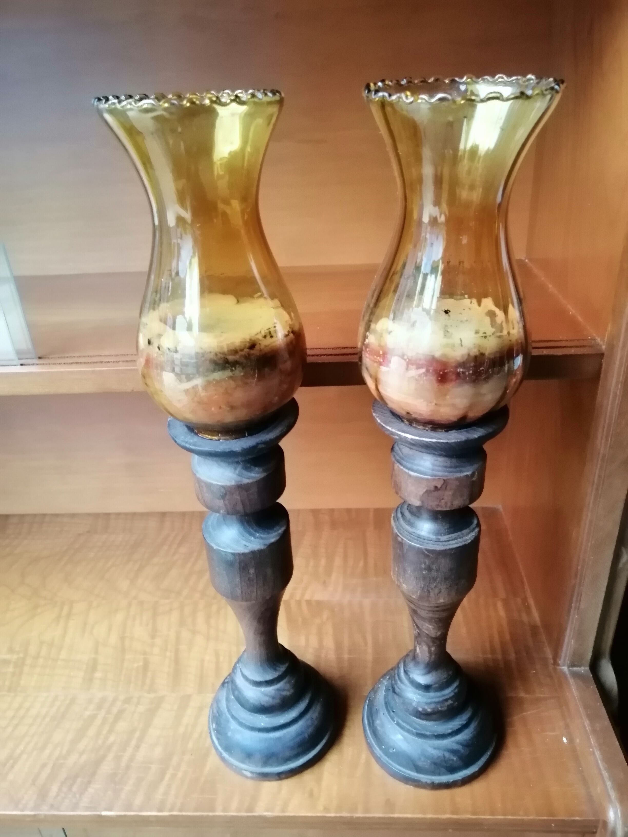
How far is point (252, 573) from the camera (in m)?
0.42
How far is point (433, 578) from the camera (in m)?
0.40
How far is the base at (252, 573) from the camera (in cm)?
47.6
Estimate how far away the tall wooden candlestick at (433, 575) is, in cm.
46.1
